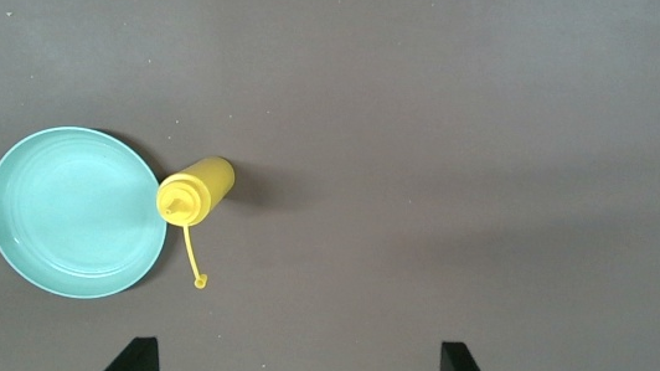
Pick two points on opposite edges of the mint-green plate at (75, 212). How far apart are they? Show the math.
Physical size: about 19.8 cm
Edges: (57, 128), (92, 298)
Size in pixels = sqrt((92 - 57)^2 + (298 - 128)^2) = 174 px
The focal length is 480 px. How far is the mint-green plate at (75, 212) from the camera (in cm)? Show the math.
Depth = focal length * physical size / size in pixels = 480 * 19.8 / 174 = 54.6 cm
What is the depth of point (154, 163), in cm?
55.2
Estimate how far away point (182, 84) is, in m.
0.537
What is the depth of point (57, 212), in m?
0.552
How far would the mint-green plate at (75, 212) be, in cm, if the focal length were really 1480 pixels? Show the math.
Depth = focal length * physical size / size in pixels = 1480 * 19.8 / 174 = 168.4 cm
